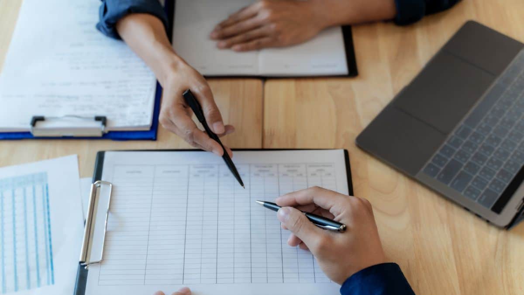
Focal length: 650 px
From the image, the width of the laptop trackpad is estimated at 105 millimeters.
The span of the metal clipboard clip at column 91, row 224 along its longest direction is 93 millimeters.
